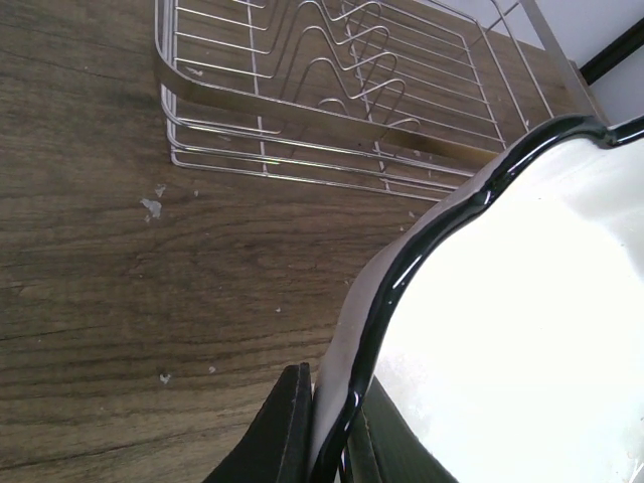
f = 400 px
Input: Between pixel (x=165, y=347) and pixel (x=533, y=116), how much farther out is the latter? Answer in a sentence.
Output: Pixel (x=533, y=116) sits 34.9cm further back.
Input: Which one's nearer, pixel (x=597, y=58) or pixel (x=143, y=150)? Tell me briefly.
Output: Pixel (x=143, y=150), it seems.
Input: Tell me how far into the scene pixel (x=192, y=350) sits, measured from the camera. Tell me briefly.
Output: Maybe 24.0cm.
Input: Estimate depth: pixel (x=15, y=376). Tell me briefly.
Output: Around 19.8cm.
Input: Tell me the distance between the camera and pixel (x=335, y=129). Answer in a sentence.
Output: Its depth is about 22.8cm.
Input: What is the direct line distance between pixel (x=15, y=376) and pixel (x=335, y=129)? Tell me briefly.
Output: About 21.3cm, straight-line.
